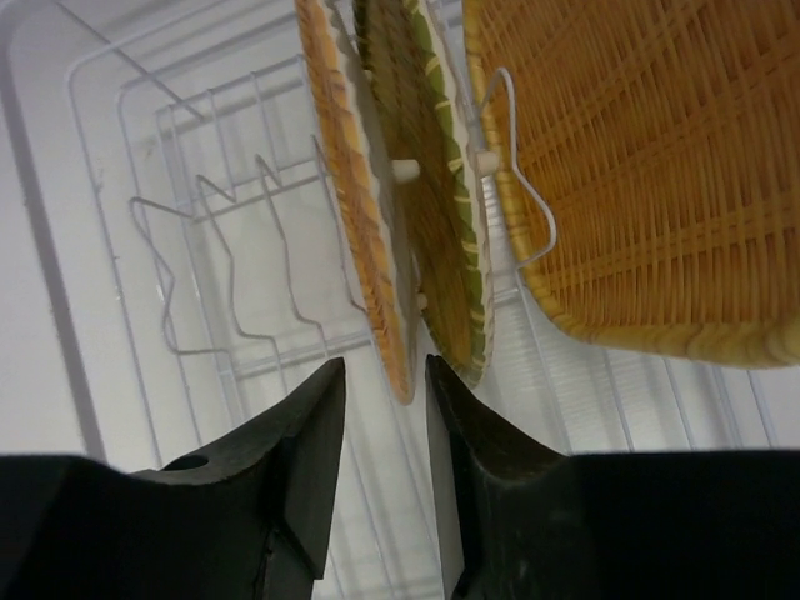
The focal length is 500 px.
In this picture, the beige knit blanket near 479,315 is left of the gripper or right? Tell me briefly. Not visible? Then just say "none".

none

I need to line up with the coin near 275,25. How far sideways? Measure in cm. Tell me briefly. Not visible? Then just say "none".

none

